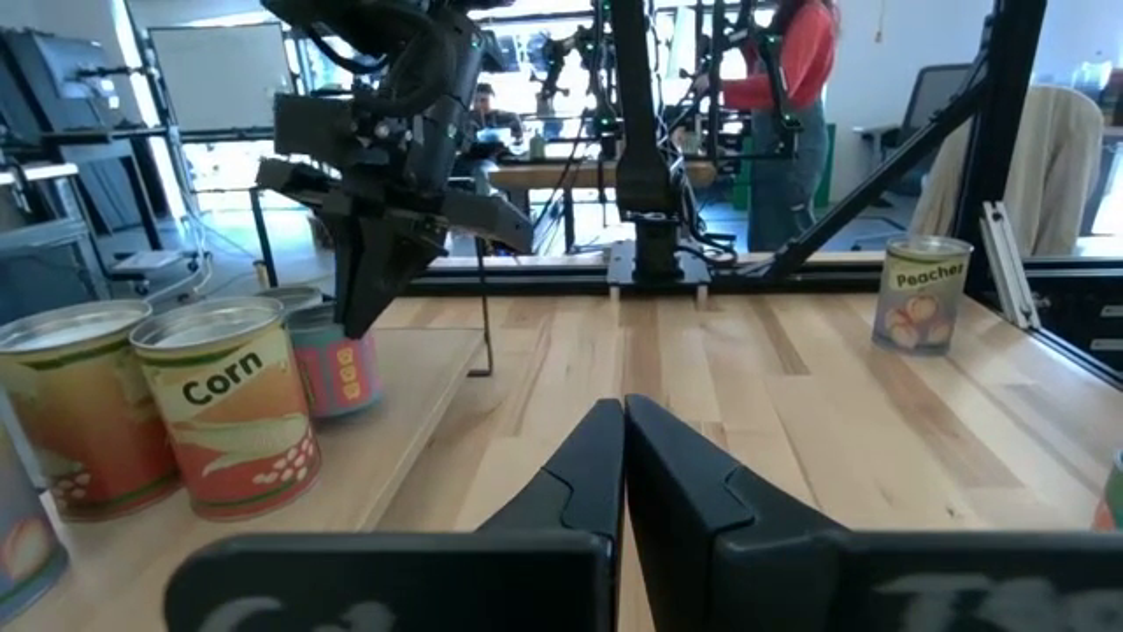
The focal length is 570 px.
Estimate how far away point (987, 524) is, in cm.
32.4
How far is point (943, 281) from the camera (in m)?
0.495
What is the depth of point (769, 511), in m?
0.063
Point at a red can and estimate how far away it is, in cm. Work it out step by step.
Location: (334, 360)
Opposite edges: (322, 304), (350, 411)
Size in pixels = sqrt((350 - 322)**2 + (411 - 304)**2) = 111 px
Actual size ~ 7.3 cm
Depth = focal length * actual size / size in pixels = 570 * 7.3 / 111 = 37.5 cm
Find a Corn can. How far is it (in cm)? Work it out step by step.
Location: (228, 430)
Opposite edges: (198, 304), (275, 507)
Size in pixels = sqrt((275 - 198)**2 + (507 - 304)**2) = 217 px
Actual size ~ 11.4 cm
Depth = focal length * actual size / size in pixels = 570 * 11.4 / 217 = 29.9 cm
